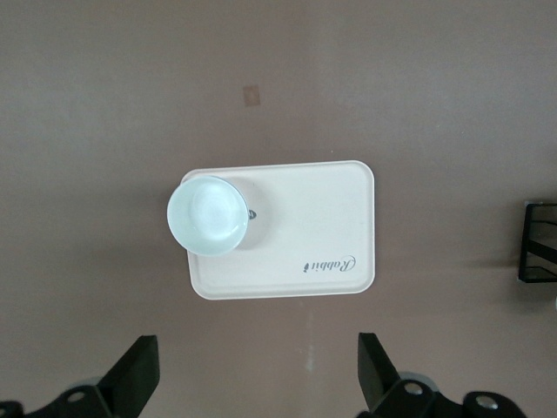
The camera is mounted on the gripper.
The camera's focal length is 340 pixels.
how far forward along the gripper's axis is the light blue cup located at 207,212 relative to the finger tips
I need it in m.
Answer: 0.373 meters
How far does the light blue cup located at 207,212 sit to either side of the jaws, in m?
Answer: Left by 0.107 meters
